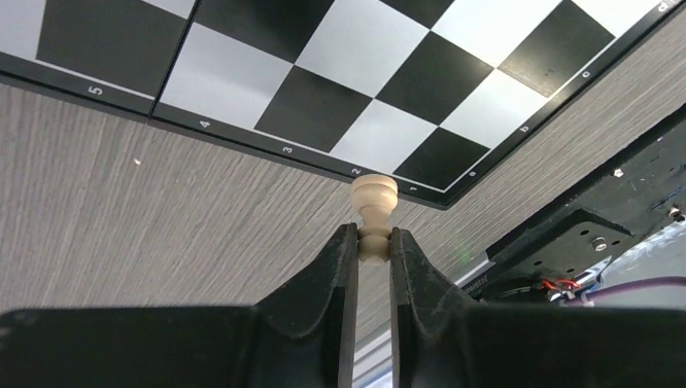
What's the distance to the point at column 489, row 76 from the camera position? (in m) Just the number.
0.156

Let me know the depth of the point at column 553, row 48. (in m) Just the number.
0.149

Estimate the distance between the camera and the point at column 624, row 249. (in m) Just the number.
0.317

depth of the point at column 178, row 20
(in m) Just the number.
0.126

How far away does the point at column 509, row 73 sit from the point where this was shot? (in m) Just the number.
0.156

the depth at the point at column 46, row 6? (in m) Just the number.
0.119

